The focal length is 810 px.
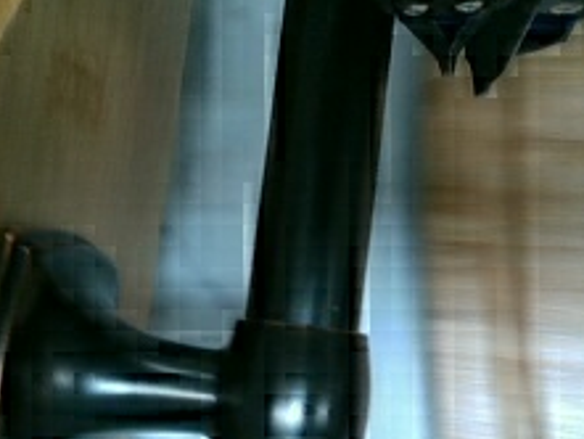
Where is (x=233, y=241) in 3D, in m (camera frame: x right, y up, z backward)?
(-0.017, -0.006, -0.232)

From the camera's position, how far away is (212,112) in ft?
0.781

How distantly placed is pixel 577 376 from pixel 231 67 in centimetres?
13.1

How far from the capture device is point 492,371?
225 mm

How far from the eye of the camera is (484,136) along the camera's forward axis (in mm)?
232

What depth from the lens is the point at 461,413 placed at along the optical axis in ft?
0.735

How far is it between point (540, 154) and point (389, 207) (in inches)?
1.78

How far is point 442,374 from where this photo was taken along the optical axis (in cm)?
22.6

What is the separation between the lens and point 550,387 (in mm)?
222

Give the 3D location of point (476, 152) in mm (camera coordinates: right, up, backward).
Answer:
(53, 19, -232)

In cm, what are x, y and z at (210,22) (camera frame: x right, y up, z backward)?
(-2.4, 5.8, -24.1)

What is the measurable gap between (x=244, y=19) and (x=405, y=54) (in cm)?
4.8

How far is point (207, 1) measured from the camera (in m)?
0.241

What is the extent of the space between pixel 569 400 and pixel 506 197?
5.8 centimetres

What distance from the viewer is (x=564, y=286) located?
22.5cm

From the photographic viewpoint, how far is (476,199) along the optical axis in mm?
230

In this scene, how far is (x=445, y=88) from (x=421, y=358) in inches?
3.05
